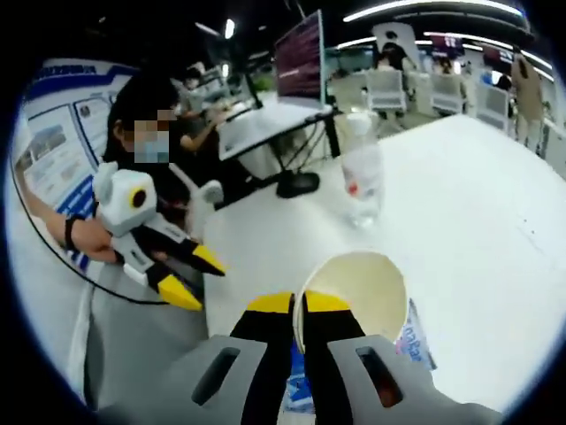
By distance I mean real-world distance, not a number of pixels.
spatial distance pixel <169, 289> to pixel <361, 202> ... 26.2cm
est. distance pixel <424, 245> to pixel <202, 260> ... 30.9cm
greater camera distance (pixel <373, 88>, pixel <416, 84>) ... pixel <416, 84>
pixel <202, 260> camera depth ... 20.3cm
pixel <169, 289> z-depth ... 14.1cm
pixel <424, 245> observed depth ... 22.8cm
